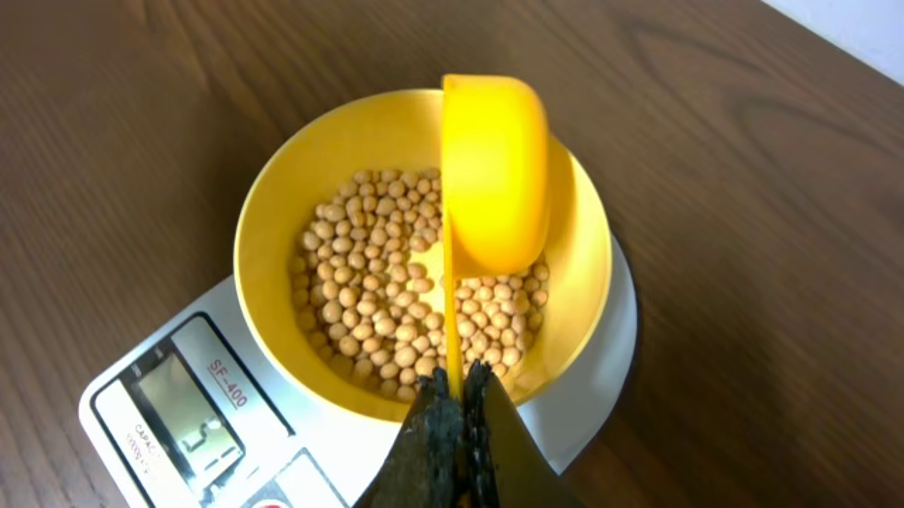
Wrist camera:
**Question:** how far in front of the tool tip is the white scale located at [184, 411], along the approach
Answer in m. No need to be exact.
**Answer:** ~0.06 m

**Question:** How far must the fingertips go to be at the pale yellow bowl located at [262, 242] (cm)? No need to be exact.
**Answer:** ~9 cm

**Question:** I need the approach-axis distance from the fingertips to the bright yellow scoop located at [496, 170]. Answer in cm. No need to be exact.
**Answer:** ~5 cm

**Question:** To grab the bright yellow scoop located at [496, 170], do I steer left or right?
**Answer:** right

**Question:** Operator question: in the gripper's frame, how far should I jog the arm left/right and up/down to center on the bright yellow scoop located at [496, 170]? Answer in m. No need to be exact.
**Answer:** right 0.01 m / up 0.04 m

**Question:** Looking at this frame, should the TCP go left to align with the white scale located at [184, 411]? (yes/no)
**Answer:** yes

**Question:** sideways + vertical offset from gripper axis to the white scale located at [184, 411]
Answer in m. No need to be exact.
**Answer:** left 0.10 m / down 0.06 m

